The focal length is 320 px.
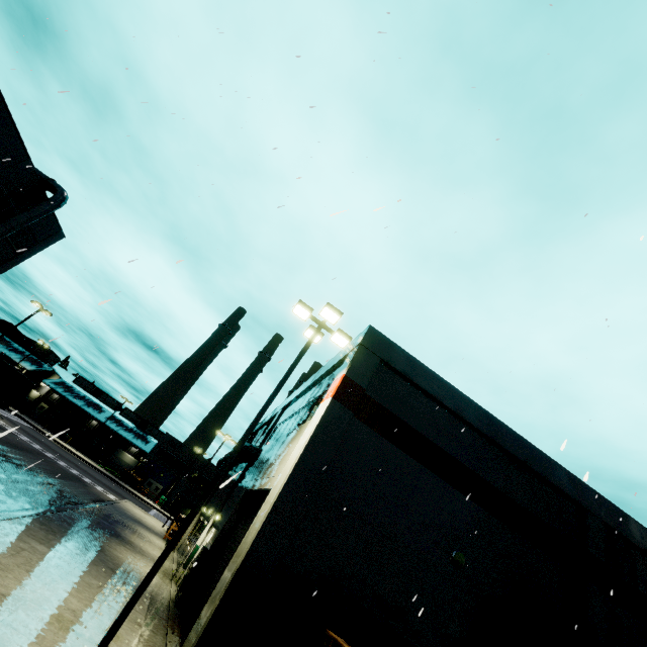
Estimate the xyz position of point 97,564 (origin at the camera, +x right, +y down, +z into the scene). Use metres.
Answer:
(-7.67, 8.19, 10.98)

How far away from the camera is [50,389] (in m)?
65.0

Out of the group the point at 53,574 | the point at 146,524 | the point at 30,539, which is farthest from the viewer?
the point at 146,524

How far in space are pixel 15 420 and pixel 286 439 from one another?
4615 cm

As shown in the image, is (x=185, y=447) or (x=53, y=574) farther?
(x=185, y=447)

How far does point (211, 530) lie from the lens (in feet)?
53.2

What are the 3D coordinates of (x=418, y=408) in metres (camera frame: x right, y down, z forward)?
(3.54, 3.20, 12.10)

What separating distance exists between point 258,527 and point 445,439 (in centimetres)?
721

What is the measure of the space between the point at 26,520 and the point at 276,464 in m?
8.25

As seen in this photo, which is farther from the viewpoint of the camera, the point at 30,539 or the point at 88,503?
the point at 88,503

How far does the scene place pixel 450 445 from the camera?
11930 millimetres

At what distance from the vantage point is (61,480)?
890 inches

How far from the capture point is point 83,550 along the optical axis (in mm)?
11398

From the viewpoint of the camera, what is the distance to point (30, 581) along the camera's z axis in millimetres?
7344

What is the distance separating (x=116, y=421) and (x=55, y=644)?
70887 millimetres

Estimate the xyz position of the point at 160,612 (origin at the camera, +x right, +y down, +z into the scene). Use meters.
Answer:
(-5.60, 9.90, 11.09)

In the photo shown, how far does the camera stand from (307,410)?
1480cm

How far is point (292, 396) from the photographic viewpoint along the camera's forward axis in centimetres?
2009

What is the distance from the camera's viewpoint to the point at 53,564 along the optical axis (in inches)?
349

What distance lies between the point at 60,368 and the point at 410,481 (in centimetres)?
9129

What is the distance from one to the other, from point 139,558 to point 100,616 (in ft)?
28.7

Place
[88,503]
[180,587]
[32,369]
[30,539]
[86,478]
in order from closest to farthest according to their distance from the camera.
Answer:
1. [30,539]
2. [180,587]
3. [88,503]
4. [86,478]
5. [32,369]

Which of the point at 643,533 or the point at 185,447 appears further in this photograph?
the point at 185,447
